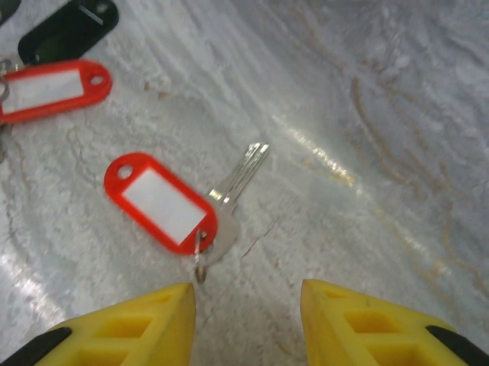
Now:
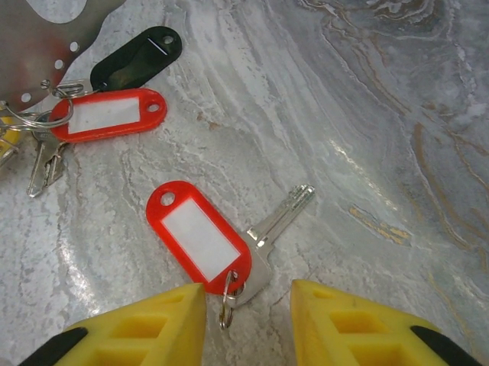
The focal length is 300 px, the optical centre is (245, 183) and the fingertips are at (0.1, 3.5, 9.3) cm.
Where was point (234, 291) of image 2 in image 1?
[204, 249]
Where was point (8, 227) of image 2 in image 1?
out of view
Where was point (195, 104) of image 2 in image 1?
[140, 74]
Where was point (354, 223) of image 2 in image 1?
[307, 173]
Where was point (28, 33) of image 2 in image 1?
out of view
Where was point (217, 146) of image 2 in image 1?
[169, 115]
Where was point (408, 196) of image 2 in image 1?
[352, 144]
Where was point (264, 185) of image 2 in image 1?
[220, 148]
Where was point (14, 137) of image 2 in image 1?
out of view
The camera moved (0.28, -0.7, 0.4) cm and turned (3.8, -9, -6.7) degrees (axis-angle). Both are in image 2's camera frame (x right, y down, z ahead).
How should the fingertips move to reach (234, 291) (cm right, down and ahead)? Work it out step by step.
Match in image 1: (204, 249)
Lens distortion: small
With the camera's turn undone = (204, 249) rotated by (-3.8, 9, 6.7) degrees = (242, 267)
Disparity in y = 267 − 291 = -24 px
Pixels from centre = 267 − 183 = 84 px
Depth = (focal length × move down − pixels from centre × move ahead) ÷ disparity = (300 × (-0.7) − 84 × 0.4) ÷ (-24) = (-210 − 33.6) ÷ (-24) = -243.6 ÷ (-24) = 10.2 cm
Right of the camera = (x − centre x) × depth ÷ focal length = (234 − 245) × 10.2 ÷ 300 = -0.4 cm
Down from the camera = (y − centre y) × depth ÷ focal length = (291 − 183) × 10.2 ÷ 300 = 3.7 cm
From the fingertips = (right, down, depth) − fingertips = (-0.4, 3.7, 10.2) − (0.1, 3.5, 9.3) = (-0.5, 0.2, 0.9) cm
Would the fingertips close on that exact spot? maybe
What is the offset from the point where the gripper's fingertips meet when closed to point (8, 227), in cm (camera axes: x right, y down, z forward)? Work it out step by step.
Match in image 1: out of view, so can't triangulate
Estimated depth ≈ 11.4 cm
Right of the camera ≈ -9.2 cm
Down from the camera ≈ 1.7 cm
From the fingertips = (right, down, depth) − fingertips = (-9.2, 1.7, 11.4) − (0.1, 3.5, 9.3) = (-9.3, -1.8, 2.1) cm
Would the fingertips close on that exact spot? no
